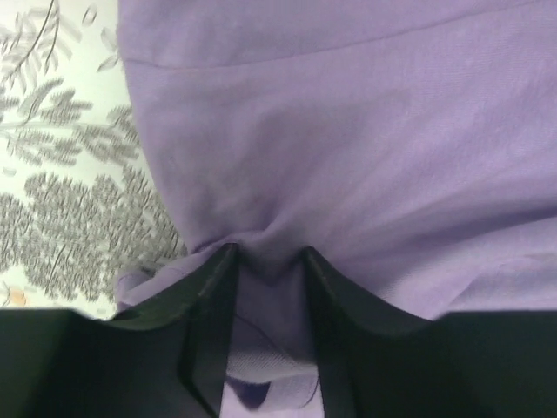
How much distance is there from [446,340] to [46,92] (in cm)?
16.3

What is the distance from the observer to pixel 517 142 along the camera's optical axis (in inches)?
4.36

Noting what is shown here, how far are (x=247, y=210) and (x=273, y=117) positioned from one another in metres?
0.040

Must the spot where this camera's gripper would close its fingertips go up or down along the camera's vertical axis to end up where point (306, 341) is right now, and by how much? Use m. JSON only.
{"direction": "down", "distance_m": 0.034}

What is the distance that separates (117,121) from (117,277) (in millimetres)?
87

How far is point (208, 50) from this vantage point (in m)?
0.114

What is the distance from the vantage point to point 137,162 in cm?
14.6

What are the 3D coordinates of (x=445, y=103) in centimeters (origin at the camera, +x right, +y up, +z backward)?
(5.7, 3.5, -11.0)

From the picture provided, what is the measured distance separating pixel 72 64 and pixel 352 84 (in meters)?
0.106

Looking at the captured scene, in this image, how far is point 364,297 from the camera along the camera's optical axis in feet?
0.290

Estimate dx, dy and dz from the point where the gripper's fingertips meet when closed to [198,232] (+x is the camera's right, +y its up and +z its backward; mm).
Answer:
(-30, 9, 0)

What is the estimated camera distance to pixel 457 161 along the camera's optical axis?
0.383 ft

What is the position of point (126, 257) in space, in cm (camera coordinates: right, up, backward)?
(-7.5, -2.3, -17.5)

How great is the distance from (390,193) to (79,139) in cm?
13.0

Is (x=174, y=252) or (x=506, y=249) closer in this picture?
(x=506, y=249)

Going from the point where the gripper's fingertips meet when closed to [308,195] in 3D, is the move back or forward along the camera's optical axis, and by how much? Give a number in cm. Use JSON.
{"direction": "back", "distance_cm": 1.8}

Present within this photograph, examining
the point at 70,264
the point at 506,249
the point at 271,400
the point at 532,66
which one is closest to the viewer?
the point at 532,66

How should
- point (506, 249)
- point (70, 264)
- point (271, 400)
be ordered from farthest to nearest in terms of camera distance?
point (70, 264), point (271, 400), point (506, 249)

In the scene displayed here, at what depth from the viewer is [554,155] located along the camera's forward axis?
11.1 centimetres

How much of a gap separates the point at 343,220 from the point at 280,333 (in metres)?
0.052

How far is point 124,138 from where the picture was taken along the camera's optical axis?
0.142 meters

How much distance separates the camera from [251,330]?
0.139 m

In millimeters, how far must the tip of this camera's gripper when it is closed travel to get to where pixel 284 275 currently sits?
12

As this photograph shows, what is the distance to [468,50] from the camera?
102mm

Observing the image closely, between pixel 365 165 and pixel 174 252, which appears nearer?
pixel 365 165

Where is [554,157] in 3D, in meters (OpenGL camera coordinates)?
(0.094, 0.018, -0.112)
